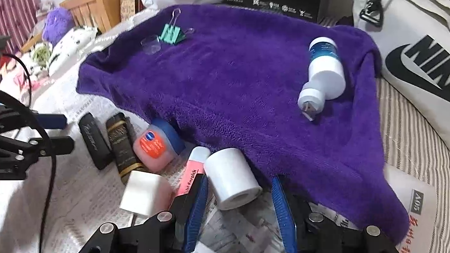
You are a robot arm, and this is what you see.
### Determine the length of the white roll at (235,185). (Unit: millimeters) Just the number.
37

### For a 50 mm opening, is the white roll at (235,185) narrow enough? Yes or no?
Yes

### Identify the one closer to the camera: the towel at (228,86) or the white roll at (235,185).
white roll

